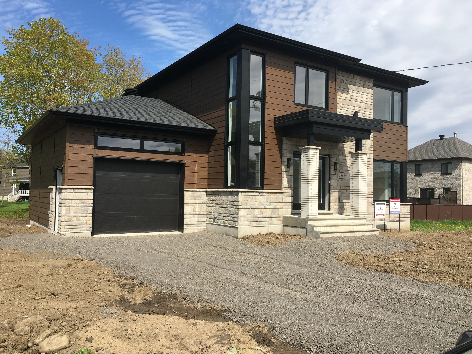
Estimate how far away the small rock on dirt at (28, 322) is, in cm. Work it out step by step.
Edges: (14, 327), (43, 317)
True span ≈ 33.3 cm
Span in the image = √((43 − 14)² + (327 − 317)²) = 31 px
Focal length ≈ 350 px
Depth = focal length × true span / span in the image = 350 × 33.3 / 31 = 376.0 cm
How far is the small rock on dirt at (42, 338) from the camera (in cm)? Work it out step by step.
Edges: (33, 343), (52, 329)
True span ≈ 23.8 cm
Span in the image = √((52 − 33)² + (343 − 329)²) = 24 px
Depth = focal length × true span / span in the image = 350 × 23.8 / 24 = 347.1 cm
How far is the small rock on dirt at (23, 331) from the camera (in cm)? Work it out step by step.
Edges: (16, 334), (29, 327)
True span ≈ 15.9 cm
Span in the image = √((29 − 16)² + (334 − 327)²) = 15 px
Depth = focal length × true span / span in the image = 350 × 15.9 / 15 = 371.0 cm
